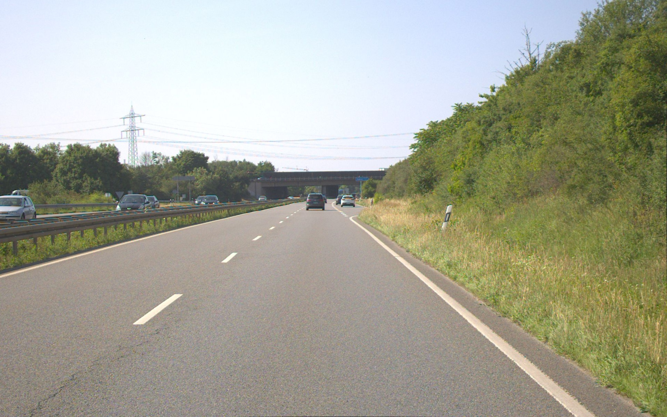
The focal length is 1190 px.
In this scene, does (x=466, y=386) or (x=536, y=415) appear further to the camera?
(x=466, y=386)

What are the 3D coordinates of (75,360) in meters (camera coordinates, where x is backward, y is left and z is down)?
(-10.53, 2.27, 1.37)

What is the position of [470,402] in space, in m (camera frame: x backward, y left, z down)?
(-8.64, -1.01, 1.43)

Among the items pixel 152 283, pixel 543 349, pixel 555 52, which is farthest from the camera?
pixel 555 52

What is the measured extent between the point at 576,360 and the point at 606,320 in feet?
4.78

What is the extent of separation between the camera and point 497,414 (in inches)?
318

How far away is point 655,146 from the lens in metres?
24.6

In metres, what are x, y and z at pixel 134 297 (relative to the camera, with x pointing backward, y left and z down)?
(-16.70, 2.77, 1.30)

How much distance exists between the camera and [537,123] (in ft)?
138

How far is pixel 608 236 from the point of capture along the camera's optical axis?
80.6ft

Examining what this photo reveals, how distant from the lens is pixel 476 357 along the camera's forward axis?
10750mm

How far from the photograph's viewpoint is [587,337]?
11260 mm

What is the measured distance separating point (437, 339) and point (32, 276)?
1108 centimetres

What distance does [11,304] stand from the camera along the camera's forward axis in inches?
620

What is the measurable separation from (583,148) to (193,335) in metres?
18.3

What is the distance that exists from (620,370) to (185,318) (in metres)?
6.15

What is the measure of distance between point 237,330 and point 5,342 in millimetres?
2446

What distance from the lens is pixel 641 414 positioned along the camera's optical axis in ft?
26.7

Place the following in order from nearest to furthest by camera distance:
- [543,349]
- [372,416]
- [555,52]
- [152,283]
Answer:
[372,416] < [543,349] < [152,283] < [555,52]

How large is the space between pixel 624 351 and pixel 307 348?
9.99 ft

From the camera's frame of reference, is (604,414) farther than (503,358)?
No

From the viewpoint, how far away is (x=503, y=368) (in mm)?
10262

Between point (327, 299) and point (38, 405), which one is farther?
point (327, 299)
